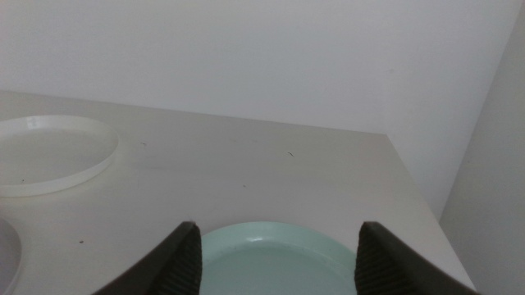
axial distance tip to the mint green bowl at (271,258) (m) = 0.188
